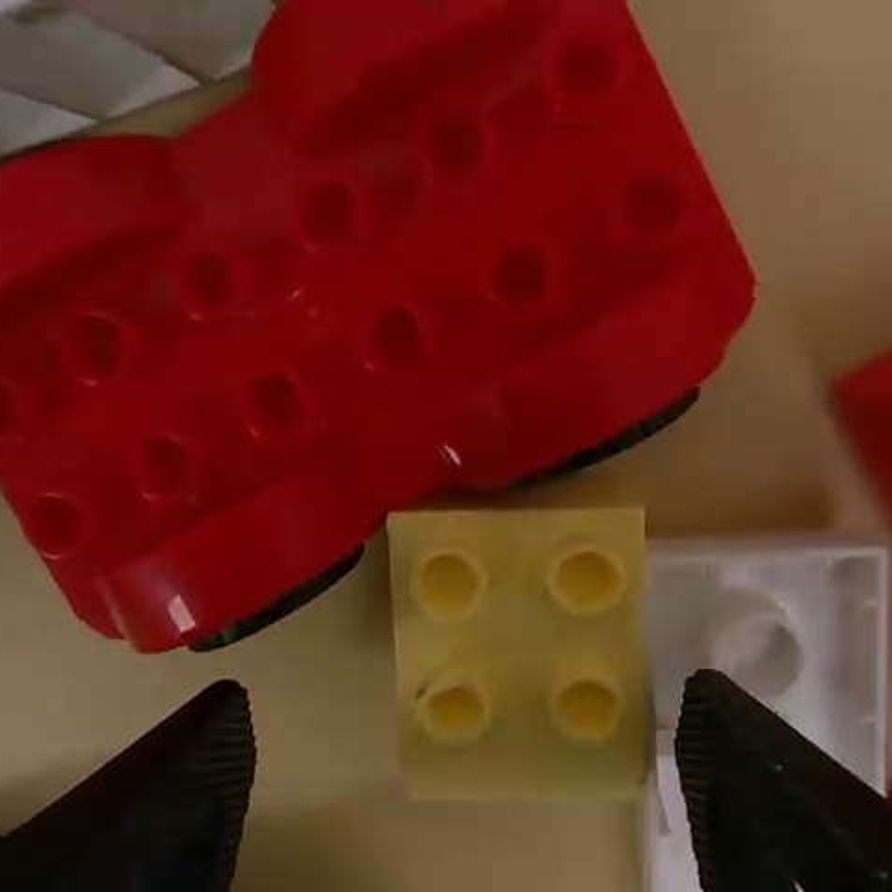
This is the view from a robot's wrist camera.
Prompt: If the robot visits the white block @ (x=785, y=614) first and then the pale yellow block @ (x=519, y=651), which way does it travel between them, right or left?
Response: left

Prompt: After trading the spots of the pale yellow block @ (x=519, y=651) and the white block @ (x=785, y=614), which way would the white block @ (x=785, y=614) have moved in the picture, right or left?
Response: left

